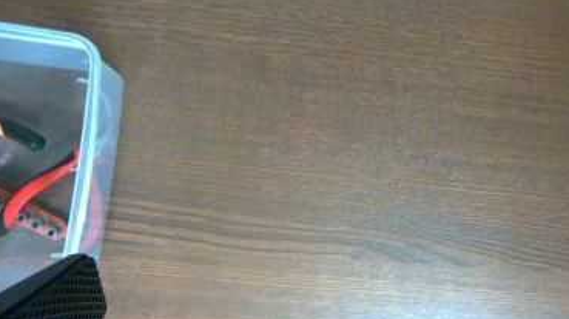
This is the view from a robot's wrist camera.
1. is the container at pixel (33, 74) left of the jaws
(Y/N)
Y
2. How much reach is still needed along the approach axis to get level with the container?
309 mm
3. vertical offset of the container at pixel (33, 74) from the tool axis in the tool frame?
down: 83 mm
